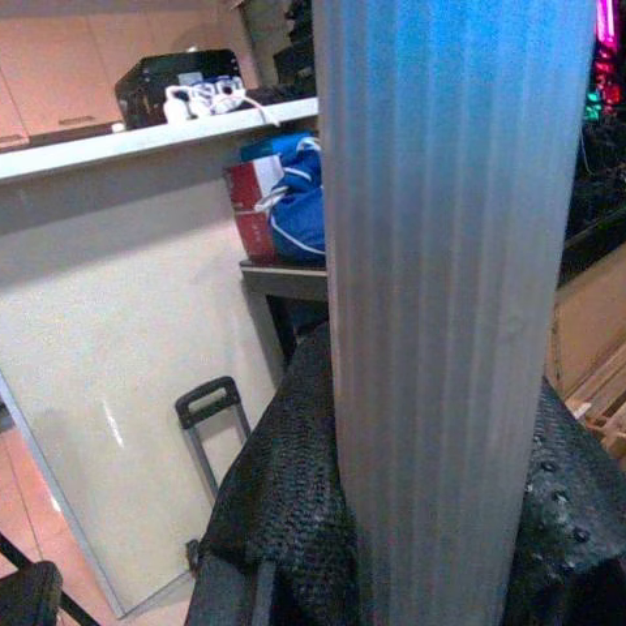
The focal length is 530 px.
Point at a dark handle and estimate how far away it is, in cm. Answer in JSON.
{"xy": [189, 417], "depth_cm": 117.3}
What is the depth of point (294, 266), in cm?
105.3
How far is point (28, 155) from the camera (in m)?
0.836
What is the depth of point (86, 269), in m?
1.069
